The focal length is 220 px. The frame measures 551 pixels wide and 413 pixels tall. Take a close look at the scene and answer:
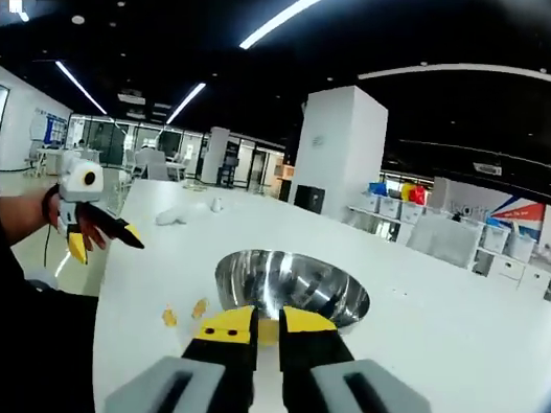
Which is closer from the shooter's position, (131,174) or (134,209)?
(134,209)

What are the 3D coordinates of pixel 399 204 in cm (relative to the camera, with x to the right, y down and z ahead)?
(147.6, -1.8, 232.3)

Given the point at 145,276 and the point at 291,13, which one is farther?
the point at 291,13

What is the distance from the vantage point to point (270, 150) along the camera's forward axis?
5.791 m

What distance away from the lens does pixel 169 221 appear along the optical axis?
0.644 metres

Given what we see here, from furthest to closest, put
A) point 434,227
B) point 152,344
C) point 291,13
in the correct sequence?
point 291,13, point 434,227, point 152,344

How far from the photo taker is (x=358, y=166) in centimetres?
312.3

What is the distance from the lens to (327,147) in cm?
320.1

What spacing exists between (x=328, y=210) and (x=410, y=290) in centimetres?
267.7

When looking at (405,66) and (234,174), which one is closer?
(405,66)

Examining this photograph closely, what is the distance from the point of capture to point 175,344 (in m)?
0.209

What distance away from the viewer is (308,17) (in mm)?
1796

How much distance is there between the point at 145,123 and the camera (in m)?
5.609

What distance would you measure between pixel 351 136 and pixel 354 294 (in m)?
3.051

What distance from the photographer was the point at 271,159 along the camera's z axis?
5.771m

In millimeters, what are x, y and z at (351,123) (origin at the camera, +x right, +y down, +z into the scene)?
(1104, -1181, 2883)

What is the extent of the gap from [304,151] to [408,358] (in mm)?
3581

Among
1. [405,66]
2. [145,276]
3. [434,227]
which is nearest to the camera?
[145,276]

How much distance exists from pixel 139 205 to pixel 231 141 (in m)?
5.672

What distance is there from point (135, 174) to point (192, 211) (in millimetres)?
4795

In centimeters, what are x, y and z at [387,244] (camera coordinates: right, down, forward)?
(54.5, 18.5, 96.7)

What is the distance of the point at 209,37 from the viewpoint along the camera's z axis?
7.790 ft

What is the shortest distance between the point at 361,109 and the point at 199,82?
332.9cm
